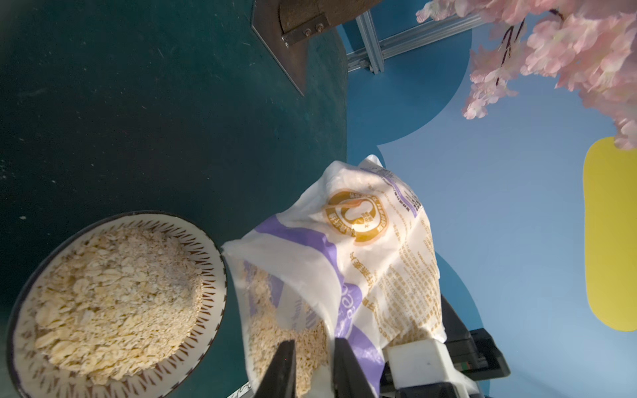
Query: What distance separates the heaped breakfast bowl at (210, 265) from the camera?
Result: 18.3 centimeters
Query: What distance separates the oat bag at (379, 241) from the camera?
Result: 13.4 centimeters
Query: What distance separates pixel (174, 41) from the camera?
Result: 20.8 centimeters
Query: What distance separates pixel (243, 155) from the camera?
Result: 28.2 centimeters
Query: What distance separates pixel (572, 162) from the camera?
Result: 47.5 centimeters
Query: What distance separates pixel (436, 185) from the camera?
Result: 58.7 centimeters
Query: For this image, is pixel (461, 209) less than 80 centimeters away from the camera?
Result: yes
